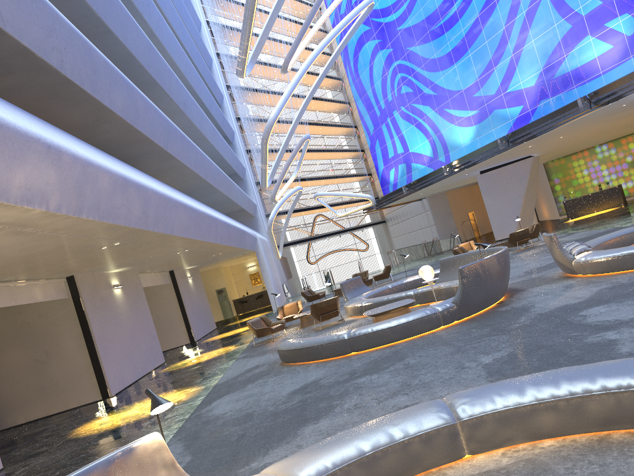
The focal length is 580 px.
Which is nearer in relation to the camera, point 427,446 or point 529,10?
point 427,446

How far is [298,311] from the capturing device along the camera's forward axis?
1994cm

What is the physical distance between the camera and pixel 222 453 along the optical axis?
22.3 ft

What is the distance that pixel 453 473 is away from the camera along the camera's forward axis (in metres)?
4.35

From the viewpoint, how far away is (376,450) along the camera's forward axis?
171 inches

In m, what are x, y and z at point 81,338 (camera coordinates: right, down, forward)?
(-6.32, 2.71, 15.44)

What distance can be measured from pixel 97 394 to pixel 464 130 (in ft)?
74.3

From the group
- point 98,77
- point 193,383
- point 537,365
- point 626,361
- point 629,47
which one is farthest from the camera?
point 629,47

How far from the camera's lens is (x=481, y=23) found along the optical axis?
89.0ft

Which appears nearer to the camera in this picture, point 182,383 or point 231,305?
point 182,383

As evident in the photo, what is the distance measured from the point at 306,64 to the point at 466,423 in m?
21.9

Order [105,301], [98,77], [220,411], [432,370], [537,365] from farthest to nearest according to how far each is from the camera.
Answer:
[105,301] > [98,77] > [220,411] > [432,370] > [537,365]

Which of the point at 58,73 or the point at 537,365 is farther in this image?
the point at 58,73

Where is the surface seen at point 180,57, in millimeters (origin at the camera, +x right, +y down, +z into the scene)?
(-5591, -7381, 23860)

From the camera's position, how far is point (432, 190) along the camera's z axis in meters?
38.0

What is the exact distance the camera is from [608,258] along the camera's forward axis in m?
10.8

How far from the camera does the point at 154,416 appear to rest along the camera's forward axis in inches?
419

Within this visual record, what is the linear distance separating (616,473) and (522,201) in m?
30.1

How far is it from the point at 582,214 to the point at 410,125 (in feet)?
36.6

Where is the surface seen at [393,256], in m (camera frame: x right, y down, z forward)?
(8.27, 2.02, 62.58)

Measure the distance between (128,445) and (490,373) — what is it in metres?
4.32

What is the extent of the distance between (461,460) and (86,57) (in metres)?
9.19

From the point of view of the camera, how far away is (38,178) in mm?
6948
